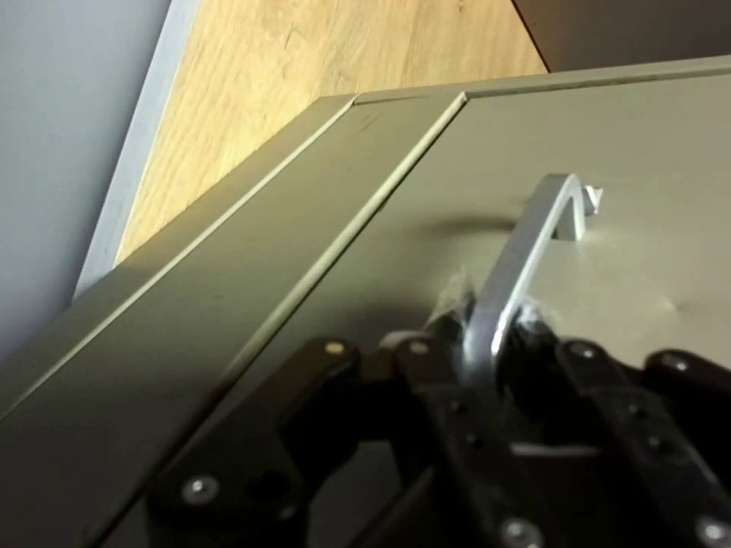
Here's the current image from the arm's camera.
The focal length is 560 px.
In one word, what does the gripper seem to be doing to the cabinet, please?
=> Opening
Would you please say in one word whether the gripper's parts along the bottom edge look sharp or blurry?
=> Blurry
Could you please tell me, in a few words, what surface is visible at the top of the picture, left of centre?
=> Light wood-look floor
Find the distance between pixel (630,113) and the camera.
=> 0.28 m
Give me the depth of pixel (414,371).
=> 0.12 m
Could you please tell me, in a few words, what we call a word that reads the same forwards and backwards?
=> A palindrome
Looking at this photo, what's the depth of the silver handle located at (534,233)?
=> 0.17 m
Calculate the distance from the silver handle located at (534,233) to pixel (693,242).
=> 0.07 m
